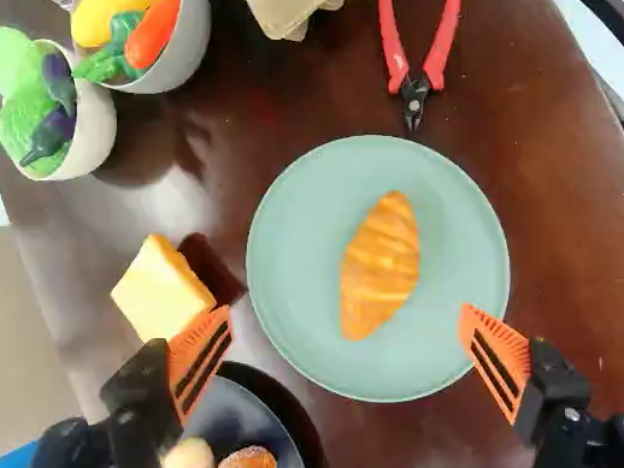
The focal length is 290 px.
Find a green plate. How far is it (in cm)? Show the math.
Pixel: (311, 212)
Edges: (309, 376), (442, 158)
Size in the image = √((442 − 309)² + (376 − 158)²) = 255 px
True size ≈ 25.2 cm
Depth = focal length × true size / size in the image = 290 × 25.2 / 255 = 28.7 cm
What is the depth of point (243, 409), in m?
0.355
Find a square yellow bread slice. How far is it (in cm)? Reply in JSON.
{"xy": [158, 295], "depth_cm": 33.6}
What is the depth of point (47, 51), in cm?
31.6
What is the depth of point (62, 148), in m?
0.321
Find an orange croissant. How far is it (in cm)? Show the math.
Pixel: (380, 262)
Edges: (379, 200), (379, 324)
Size in the image = 324 − 200 = 124 px
True size ≈ 11.1 cm
Depth = focal length × true size / size in the image = 290 × 11.1 / 124 = 26.0 cm
